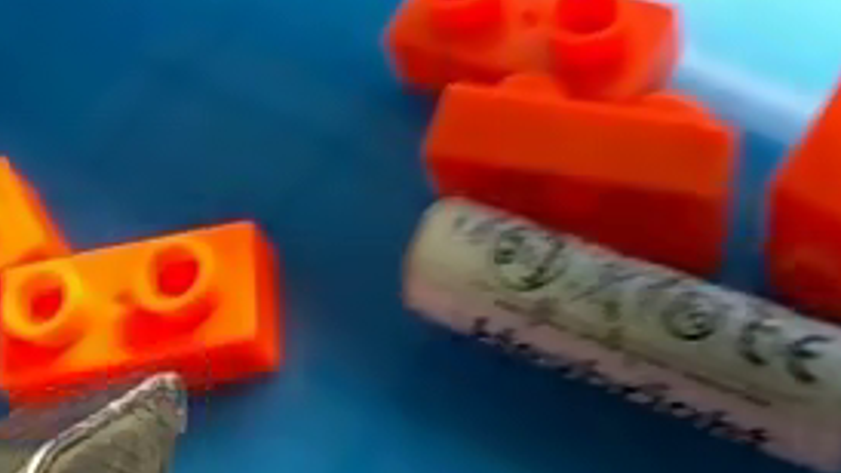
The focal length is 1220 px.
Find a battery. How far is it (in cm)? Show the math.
Location: (732, 363)
Edges: (618, 392), (661, 267)
Apparent span = sqrt((661 - 618)^2 + (392 - 267)^2) = 132 px
Real span ≈ 1.4 cm
Distance = focal length * real span / apparent span = 1220 * 1.4 / 132 = 12.9 cm
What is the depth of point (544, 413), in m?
0.138
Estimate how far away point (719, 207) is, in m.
0.129
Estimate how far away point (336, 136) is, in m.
0.159
